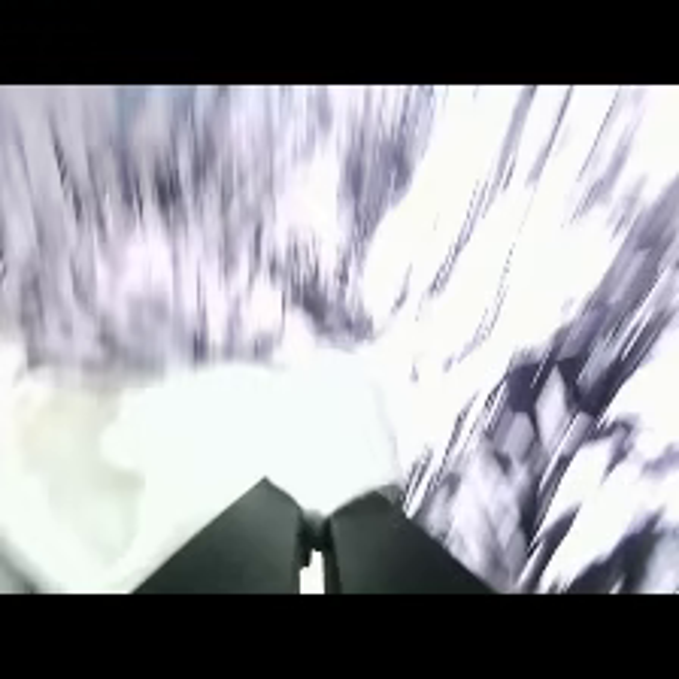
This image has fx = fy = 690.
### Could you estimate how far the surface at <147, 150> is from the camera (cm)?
~58 cm

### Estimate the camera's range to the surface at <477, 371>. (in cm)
~46 cm

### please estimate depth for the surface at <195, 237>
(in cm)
~55 cm

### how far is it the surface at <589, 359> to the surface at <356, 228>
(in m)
~0.18 m

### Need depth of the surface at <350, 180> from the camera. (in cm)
~51 cm

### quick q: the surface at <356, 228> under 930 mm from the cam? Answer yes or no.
Yes

